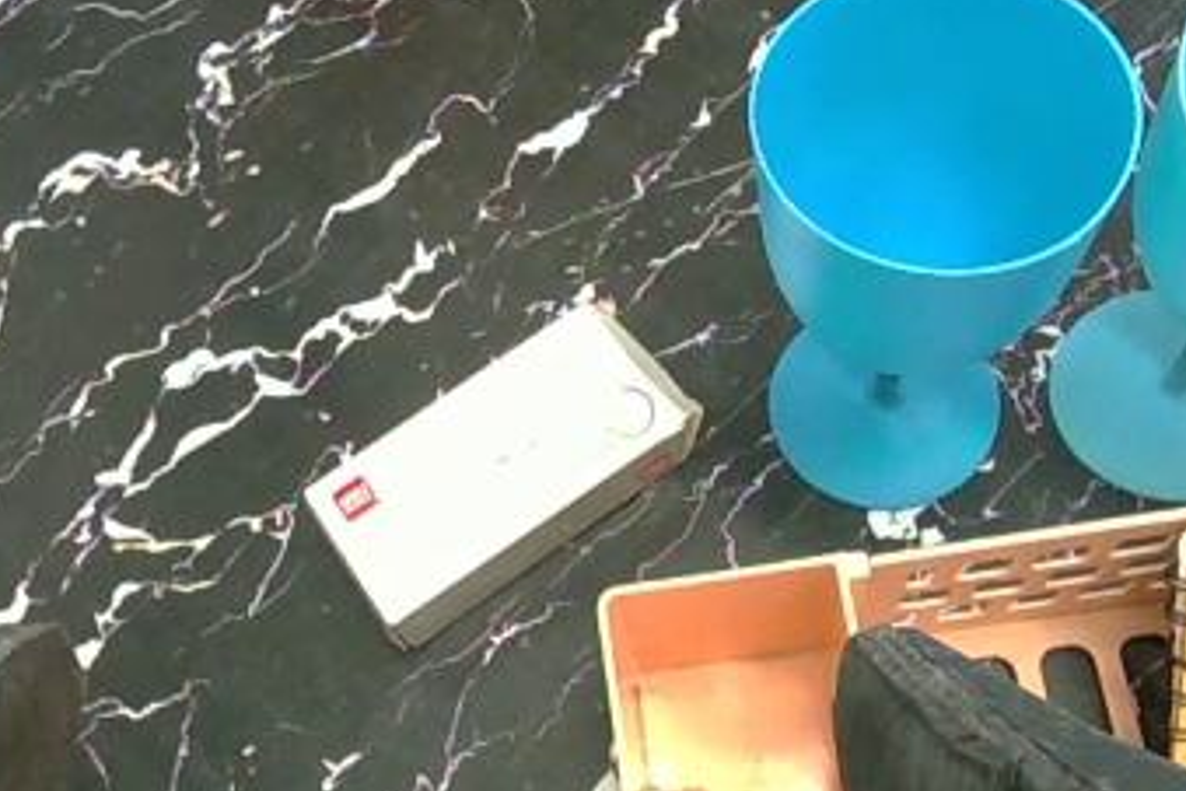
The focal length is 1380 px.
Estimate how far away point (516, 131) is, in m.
0.518
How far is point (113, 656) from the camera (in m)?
0.469
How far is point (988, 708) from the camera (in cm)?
11.4
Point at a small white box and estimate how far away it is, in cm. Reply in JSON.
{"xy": [572, 421], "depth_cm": 43.3}
